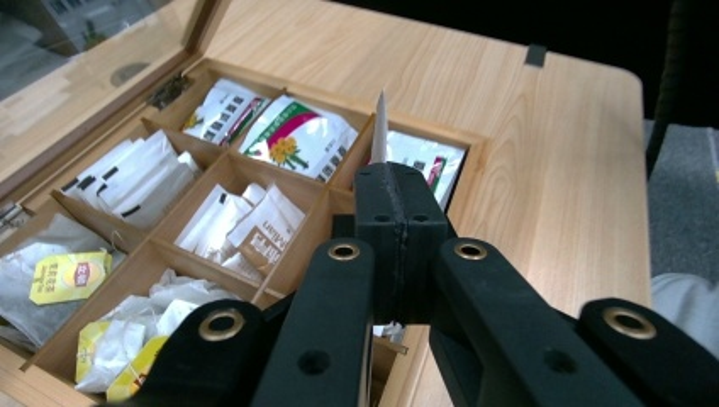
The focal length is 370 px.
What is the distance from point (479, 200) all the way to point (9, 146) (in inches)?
11.75

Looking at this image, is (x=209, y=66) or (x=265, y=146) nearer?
(x=265, y=146)

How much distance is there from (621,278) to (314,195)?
0.750 feet

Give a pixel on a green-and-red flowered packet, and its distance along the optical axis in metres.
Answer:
(297, 138), 0.246 metres

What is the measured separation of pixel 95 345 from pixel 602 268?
0.32m

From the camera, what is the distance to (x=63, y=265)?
187mm

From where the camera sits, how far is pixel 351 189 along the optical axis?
0.764 ft

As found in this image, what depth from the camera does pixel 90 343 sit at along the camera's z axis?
164 millimetres

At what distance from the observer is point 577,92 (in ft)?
1.32

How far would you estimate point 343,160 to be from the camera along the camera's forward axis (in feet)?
0.74

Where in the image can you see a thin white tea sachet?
(379, 128)

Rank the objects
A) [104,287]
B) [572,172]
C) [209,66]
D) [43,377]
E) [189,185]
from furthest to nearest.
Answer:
[572,172] > [209,66] > [189,185] > [104,287] > [43,377]

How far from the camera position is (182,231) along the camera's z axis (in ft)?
0.68

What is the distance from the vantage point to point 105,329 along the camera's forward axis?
169mm

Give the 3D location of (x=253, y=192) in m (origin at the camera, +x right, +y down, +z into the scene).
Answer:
(-0.066, -0.007, 0.231)

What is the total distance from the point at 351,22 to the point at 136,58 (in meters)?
0.33

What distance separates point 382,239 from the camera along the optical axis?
0.09 metres

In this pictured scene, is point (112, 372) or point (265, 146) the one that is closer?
point (112, 372)

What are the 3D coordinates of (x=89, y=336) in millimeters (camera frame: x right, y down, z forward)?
(-123, 60, 166)
